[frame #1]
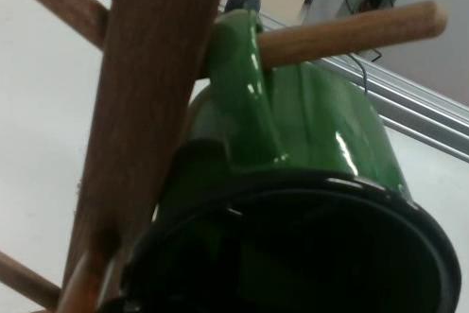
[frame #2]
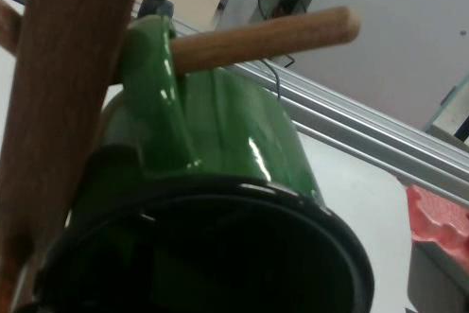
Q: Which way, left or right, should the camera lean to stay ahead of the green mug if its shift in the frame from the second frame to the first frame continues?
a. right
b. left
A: a.
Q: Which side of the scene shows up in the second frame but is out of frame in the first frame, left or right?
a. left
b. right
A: b.
